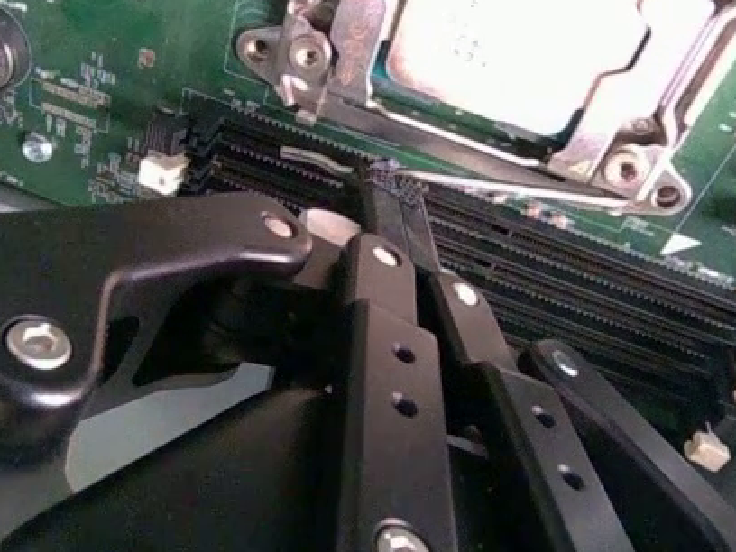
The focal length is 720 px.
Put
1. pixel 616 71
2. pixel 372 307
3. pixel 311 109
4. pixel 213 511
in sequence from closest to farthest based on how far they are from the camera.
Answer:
pixel 213 511 → pixel 372 307 → pixel 616 71 → pixel 311 109

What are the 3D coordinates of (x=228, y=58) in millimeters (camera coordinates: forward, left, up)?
(157, 31, 49)

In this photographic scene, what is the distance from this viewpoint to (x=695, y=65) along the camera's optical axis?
5.31 inches

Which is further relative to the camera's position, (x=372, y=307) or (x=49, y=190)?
(x=49, y=190)

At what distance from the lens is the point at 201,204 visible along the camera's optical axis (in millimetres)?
106

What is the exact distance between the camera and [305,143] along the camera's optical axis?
0.538 feet

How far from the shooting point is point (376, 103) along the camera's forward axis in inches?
5.94

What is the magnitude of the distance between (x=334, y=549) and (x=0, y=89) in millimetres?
153

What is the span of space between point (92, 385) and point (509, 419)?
5.2 cm

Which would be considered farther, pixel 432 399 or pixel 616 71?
pixel 616 71

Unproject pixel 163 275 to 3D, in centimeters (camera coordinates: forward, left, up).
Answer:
(9.1, 2.6, 0.0)

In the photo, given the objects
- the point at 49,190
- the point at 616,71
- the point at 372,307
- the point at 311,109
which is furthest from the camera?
the point at 49,190

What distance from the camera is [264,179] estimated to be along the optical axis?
0.17m

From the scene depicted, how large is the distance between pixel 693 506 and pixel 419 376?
4.2 cm

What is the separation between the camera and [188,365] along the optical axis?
11.1cm

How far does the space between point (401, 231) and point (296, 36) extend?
4.7 centimetres

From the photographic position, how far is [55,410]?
0.219ft

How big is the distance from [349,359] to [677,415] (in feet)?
0.43

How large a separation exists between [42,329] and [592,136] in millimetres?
112

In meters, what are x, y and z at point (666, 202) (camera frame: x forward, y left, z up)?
(0.158, -0.065, 0.016)

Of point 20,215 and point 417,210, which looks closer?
point 20,215

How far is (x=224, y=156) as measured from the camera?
0.549ft

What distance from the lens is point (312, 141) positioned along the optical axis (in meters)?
0.16
